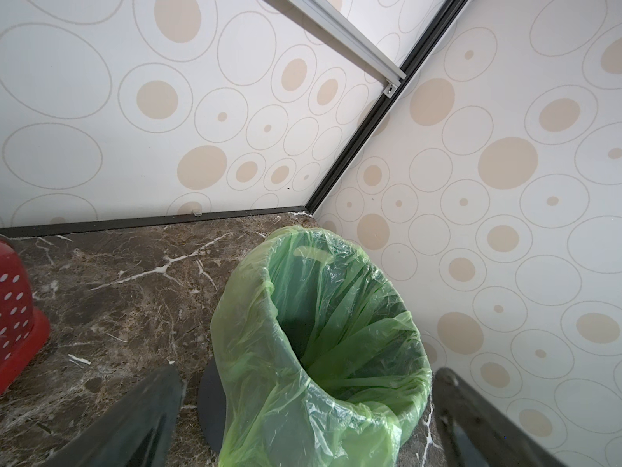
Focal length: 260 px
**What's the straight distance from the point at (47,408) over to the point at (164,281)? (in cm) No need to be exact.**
Around 19 centimeters.

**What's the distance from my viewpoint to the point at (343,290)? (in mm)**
Around 358 millimeters.

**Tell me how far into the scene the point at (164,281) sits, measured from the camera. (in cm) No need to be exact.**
Around 43 centimeters.

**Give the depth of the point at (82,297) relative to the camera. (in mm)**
Around 350 millimeters.

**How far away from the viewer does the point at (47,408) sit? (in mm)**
Around 268 millimeters.

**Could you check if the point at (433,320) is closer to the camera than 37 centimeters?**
Nope.

